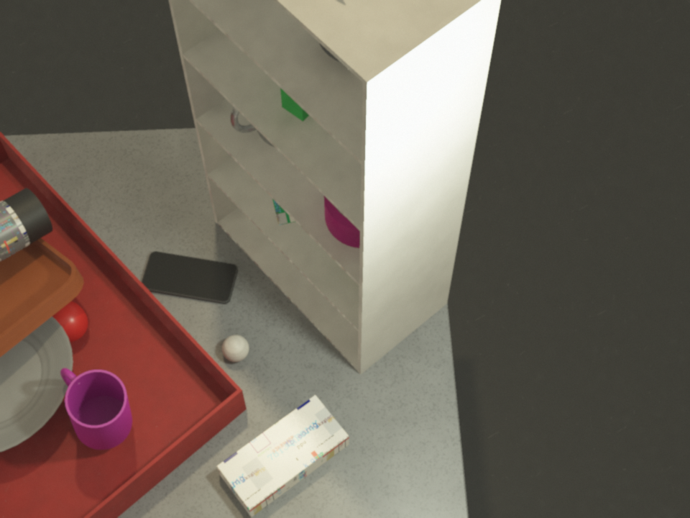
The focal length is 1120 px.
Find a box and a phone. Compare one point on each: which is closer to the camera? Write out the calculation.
Box: at (283, 455), depth: about 156.0 cm
Phone: at (190, 277), depth: about 172.6 cm
Comparison: 156.0 < 172.6
Closer: box
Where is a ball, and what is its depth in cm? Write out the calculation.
Pixel: (235, 348)
Edges: (226, 339), (244, 358)
Span in pixels = sqrt((244 - 226)^2 + (358 - 339)^2) = 26 px
Physical span: about 3.9 cm
Distance from the camera = focal length * physical span / span in pixels = 1120 * 3.9 / 26 = 168.0 cm
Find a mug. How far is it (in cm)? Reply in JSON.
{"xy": [98, 408], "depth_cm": 159.1}
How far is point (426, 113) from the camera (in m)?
1.17
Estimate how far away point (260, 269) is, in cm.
174.1
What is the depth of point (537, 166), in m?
2.81
